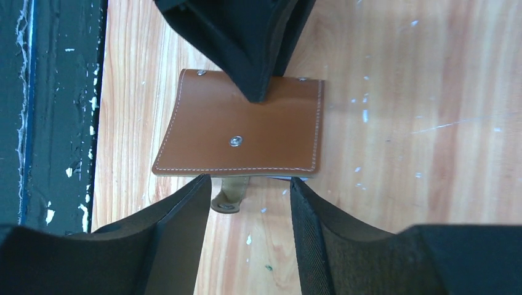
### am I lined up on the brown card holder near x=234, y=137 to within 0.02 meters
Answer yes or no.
Yes

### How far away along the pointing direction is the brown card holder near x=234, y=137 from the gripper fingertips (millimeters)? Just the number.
29

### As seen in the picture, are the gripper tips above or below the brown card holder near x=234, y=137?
Below

